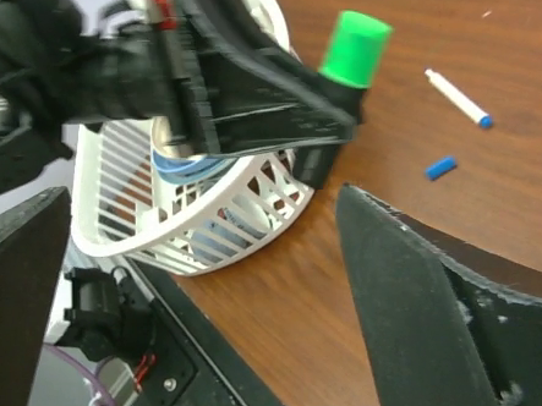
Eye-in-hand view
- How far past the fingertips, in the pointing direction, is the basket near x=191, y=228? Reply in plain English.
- Approx. 16.3 cm.
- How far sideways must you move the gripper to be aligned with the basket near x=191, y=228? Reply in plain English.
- Looks like 1.3 cm to the left.
